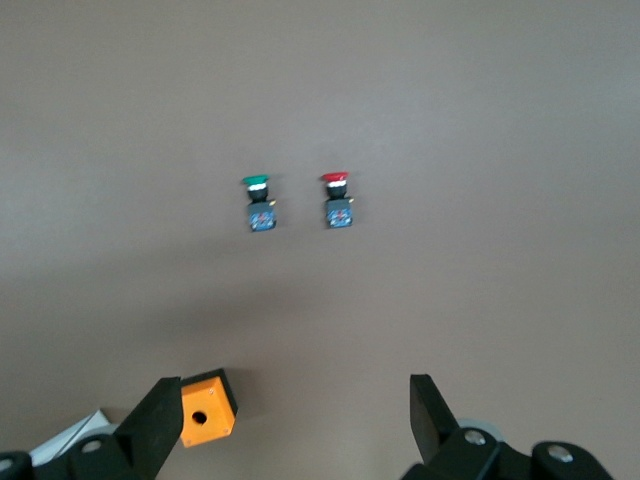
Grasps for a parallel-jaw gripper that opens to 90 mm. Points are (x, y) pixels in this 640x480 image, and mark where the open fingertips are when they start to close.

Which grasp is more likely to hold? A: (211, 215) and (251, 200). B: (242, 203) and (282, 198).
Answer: B

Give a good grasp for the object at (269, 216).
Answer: [[242, 205], [282, 200]]

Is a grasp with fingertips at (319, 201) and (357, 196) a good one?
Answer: Yes

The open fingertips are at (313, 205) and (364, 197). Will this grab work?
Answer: Yes

